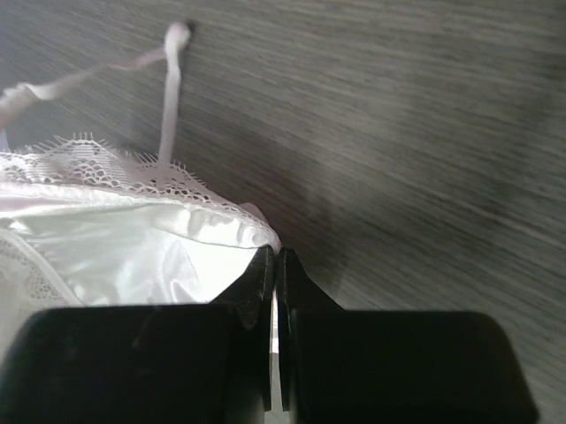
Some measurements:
The thin strap @ (x=169, y=88) appears at a camera distance of 189 millimetres.
Comparing the point at (x=158, y=48) and the point at (x=51, y=124), the more distant object is the point at (x=51, y=124).
With the point at (x=285, y=298) set to zero depth, the point at (x=249, y=102) sits at 66 millimetres.
The range from the camera to the point at (x=145, y=57) is 195 millimetres.
In this photo, of the point at (x=364, y=109) and the point at (x=172, y=151), the more distant one is the point at (x=172, y=151).
Between the point at (x=285, y=298) and the thin strap @ (x=169, y=88), the distance is 149 millimetres.
Measured point to point, the point at (x=145, y=57) and the point at (x=51, y=124) are 192 millimetres apart.
Going straight from the point at (x=158, y=48) to the point at (x=249, y=102) covers 72 millimetres.
